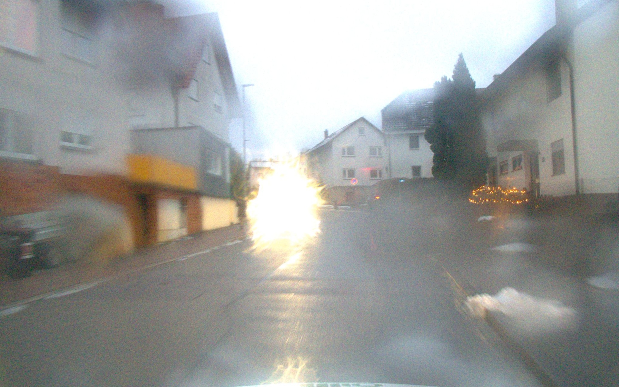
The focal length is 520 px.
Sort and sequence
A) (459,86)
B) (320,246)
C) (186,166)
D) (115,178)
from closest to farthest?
(320,246) < (115,178) < (186,166) < (459,86)

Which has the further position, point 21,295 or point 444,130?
point 444,130

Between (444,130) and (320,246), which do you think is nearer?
(320,246)

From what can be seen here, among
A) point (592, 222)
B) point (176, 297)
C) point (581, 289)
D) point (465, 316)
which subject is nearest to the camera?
point (465, 316)

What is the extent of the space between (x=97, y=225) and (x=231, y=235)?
7.51 meters

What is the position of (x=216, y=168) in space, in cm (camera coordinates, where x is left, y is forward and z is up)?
(484, 2569, 105)

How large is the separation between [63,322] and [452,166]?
21.7 m

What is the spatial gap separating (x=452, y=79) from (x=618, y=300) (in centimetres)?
2108

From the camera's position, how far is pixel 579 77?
1840 cm

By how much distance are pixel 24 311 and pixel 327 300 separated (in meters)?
4.31

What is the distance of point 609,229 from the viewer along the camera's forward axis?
41.5 feet

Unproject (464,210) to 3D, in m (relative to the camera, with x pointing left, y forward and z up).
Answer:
(-7.09, 24.69, -0.90)

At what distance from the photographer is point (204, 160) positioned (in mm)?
23539

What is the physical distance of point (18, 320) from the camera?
267 inches

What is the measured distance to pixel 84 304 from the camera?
7615 millimetres

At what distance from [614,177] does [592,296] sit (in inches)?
523

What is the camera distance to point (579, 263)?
31.4 feet

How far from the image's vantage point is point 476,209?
20.1 meters

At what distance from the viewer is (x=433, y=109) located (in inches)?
1045

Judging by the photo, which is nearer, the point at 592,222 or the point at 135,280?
the point at 135,280

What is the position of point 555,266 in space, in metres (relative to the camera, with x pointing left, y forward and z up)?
(-4.36, 9.43, -1.31)

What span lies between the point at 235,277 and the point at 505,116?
19.9 m

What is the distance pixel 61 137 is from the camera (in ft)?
47.5
